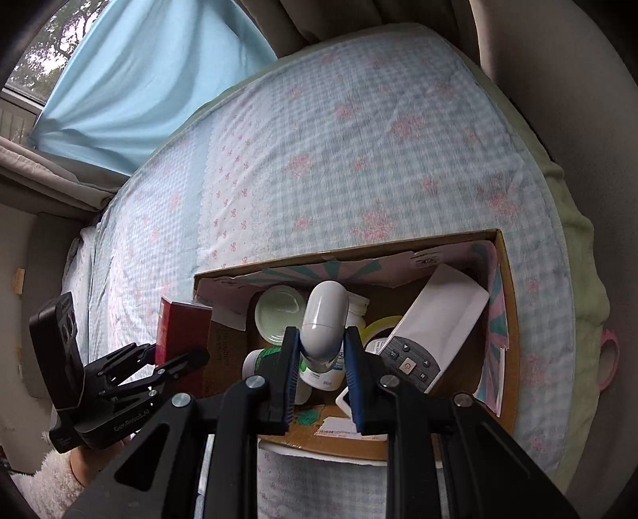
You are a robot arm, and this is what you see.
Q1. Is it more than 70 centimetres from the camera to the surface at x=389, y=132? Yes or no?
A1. No.

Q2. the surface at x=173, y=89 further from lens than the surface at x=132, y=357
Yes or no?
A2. Yes.

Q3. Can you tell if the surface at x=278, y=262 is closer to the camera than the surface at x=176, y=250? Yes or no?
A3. Yes.

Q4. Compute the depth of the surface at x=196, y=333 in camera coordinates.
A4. Approx. 19.5 centimetres.

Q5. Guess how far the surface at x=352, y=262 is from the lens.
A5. Approx. 19.7 centimetres.

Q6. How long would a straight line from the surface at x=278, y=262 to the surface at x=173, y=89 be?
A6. Approx. 98.4 centimetres.

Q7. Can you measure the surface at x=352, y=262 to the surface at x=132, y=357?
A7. Approx. 22.9 centimetres.

